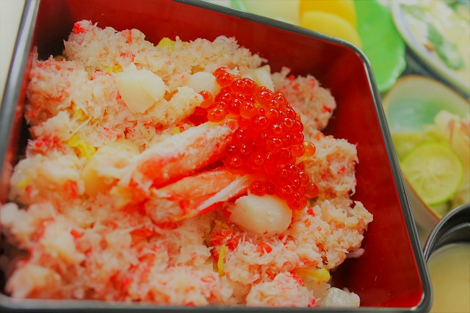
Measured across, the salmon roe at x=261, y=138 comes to 3.7 centimetres.
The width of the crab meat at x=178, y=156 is 1.6 centimetres.
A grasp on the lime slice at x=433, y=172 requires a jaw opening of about 3.5 centimetres.
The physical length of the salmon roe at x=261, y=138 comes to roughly 6.7 centimetres.
